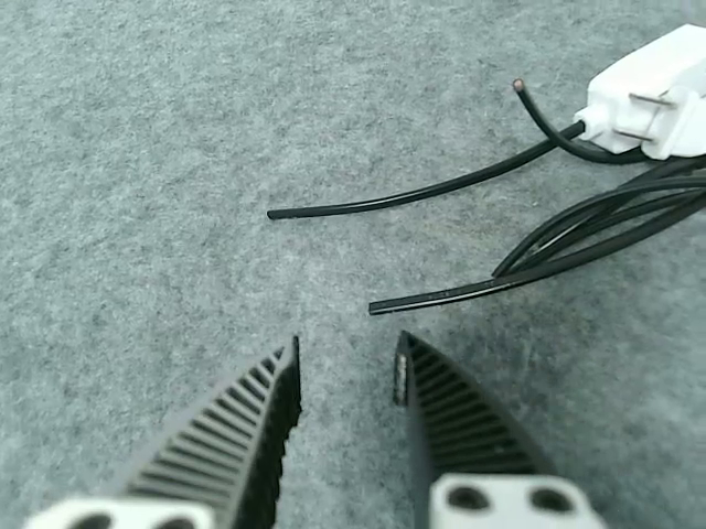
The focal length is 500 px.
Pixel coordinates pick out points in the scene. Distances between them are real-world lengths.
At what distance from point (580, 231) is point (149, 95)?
0.622 feet

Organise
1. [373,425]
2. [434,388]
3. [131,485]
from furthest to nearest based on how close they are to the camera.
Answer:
[373,425]
[434,388]
[131,485]

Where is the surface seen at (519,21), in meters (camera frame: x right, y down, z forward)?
(0.069, -0.101, 0.206)

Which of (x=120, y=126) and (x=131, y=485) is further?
(x=120, y=126)

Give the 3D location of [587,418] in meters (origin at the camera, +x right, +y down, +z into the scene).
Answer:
(0.066, 0.042, 0.140)

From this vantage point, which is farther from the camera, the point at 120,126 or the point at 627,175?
the point at 120,126

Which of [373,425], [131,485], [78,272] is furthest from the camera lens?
[78,272]

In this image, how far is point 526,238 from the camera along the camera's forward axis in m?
0.159

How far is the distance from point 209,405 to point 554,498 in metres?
0.064

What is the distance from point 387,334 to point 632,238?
0.265 ft

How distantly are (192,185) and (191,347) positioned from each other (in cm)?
7.0

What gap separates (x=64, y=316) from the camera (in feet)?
0.609

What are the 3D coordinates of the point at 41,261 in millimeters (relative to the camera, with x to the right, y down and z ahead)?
(-124, -2, 199)

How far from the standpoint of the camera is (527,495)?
72mm

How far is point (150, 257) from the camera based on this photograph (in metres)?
0.190

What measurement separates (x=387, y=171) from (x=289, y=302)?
0.062 meters

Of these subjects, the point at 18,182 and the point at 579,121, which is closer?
the point at 579,121

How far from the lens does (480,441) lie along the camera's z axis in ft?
0.287

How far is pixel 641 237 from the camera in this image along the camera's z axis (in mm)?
153

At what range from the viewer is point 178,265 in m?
0.186

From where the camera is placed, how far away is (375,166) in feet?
0.619

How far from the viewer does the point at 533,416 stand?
143mm
